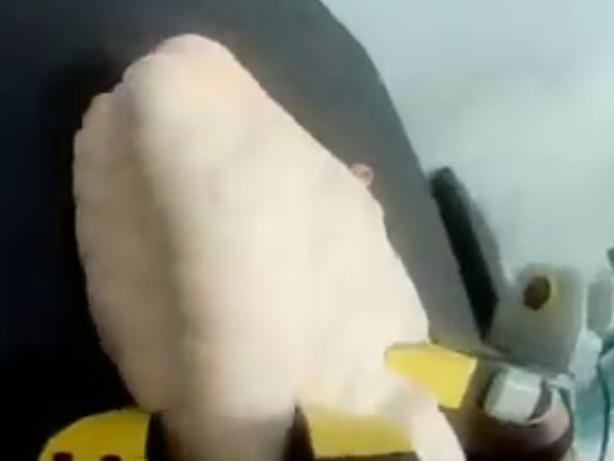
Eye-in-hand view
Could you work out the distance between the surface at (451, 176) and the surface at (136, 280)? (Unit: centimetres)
146.3
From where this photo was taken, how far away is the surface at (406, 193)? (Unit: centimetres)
55.6
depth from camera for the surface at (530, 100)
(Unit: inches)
44.9
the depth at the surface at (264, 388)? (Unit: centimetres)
10.5
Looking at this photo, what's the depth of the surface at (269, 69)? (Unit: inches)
12.3
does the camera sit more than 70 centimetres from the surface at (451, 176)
yes
